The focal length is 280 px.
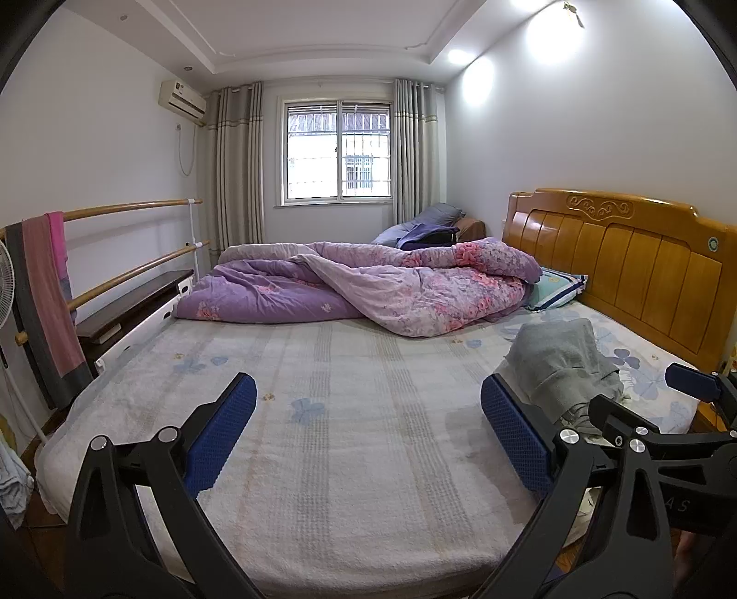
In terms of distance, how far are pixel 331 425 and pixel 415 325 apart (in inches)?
21.44

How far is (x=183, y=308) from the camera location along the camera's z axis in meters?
1.08

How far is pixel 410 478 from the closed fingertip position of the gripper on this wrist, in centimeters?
41.6

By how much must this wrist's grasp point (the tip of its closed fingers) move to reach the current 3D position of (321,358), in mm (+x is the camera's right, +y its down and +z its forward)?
(-160, 129, 731)

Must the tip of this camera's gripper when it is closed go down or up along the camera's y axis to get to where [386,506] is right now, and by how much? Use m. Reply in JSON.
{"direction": "down", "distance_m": 0.297}

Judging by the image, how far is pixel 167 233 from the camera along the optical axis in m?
2.53

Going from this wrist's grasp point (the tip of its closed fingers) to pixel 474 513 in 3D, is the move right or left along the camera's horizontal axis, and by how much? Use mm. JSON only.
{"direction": "right", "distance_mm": 168}

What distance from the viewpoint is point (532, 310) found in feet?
3.87

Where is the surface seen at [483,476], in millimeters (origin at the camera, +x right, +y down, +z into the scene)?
(205, 314, 422)

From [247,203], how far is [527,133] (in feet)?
11.59

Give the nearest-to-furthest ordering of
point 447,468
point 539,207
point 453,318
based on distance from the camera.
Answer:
1. point 447,468
2. point 453,318
3. point 539,207

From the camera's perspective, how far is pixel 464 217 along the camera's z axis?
3.39 meters

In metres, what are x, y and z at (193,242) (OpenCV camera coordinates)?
(-2.046, -0.722, 2.700)

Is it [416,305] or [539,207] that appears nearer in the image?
[416,305]

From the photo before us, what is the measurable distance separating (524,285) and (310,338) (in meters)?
0.98

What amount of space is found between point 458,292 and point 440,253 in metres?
0.32

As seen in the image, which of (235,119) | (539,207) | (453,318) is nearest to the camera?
(453,318)

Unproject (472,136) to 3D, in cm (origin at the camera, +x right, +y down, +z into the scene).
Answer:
(125.6, -213.5, 292.8)

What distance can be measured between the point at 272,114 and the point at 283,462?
14.569 feet

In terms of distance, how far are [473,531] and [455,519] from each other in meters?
0.04

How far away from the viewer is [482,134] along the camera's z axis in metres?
2.68

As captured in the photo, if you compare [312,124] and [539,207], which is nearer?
[539,207]

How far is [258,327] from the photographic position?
1.05m

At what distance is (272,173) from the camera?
11.676 feet

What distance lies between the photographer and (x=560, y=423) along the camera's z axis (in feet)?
1.20

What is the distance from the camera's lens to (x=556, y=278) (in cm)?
125.3

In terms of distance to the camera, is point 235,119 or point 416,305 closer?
point 416,305
